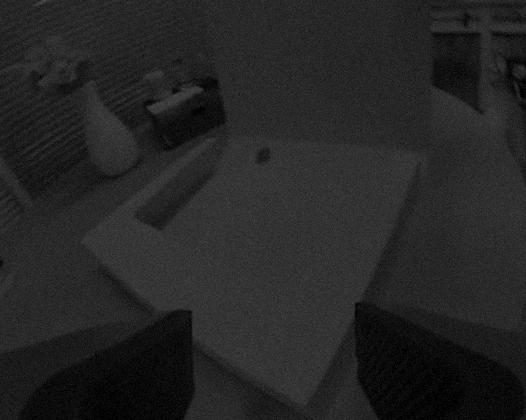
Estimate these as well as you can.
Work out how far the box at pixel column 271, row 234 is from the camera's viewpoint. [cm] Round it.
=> 33
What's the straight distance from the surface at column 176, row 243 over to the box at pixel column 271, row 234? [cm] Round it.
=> 11
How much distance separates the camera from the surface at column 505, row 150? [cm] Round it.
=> 29
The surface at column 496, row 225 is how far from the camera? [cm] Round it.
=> 23
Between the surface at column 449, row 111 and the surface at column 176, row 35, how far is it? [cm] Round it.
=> 98
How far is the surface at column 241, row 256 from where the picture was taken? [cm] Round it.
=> 32
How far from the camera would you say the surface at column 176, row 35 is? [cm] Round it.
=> 94
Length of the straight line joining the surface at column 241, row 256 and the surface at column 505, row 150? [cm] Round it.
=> 35
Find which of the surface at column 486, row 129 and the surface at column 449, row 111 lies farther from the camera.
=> surface at column 449, row 111
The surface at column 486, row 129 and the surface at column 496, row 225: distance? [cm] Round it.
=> 19
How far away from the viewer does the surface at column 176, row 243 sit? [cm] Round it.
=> 28
